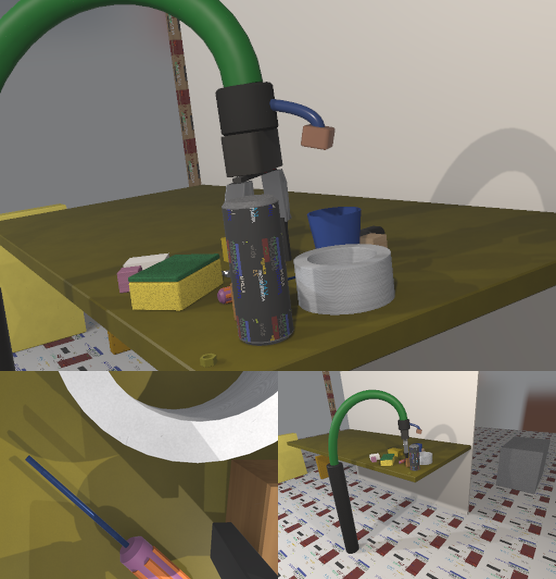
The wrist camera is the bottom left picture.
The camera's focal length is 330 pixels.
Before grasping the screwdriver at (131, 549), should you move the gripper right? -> yep
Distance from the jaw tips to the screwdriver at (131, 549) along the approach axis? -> around 0.2 inches
